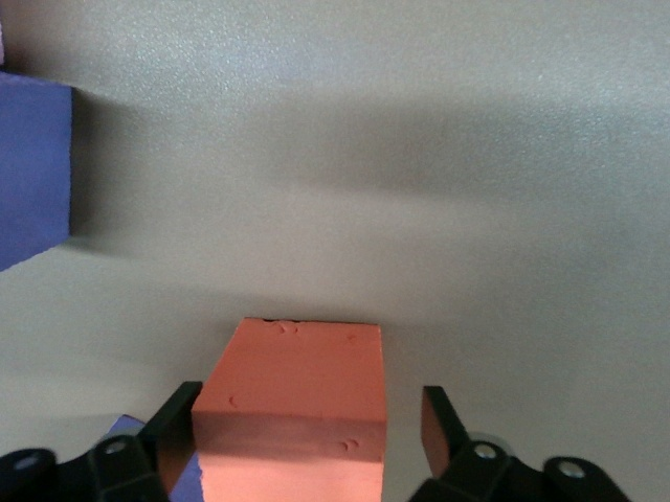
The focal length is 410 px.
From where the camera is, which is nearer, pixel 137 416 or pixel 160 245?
pixel 160 245

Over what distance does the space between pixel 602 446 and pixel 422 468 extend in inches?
3.56

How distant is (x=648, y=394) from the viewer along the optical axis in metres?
0.190

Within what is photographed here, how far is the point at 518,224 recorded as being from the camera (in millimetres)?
163

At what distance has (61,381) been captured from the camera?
0.646 feet

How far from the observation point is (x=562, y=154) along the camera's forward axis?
153 mm

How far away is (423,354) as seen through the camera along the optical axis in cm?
18.6

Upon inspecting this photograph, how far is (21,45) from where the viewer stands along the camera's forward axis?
14.6cm

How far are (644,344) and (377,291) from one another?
124mm

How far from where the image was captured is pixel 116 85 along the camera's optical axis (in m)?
0.149

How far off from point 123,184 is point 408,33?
123 mm

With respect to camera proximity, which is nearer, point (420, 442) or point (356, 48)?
point (356, 48)

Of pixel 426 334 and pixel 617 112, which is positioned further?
pixel 426 334

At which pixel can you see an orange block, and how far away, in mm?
(298, 403), 131 mm

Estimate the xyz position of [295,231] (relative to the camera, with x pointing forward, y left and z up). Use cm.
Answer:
(16.7, 1.7, 1.0)

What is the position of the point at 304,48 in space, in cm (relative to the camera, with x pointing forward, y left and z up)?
(14.3, 1.2, 7.3)

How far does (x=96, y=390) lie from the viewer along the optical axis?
198mm
